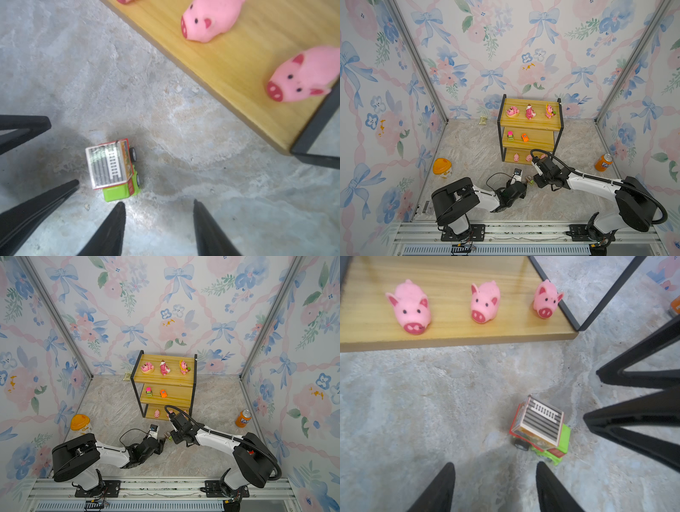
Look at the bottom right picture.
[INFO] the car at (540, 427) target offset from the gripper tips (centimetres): right 3.2; up 2.0; forward 1.5
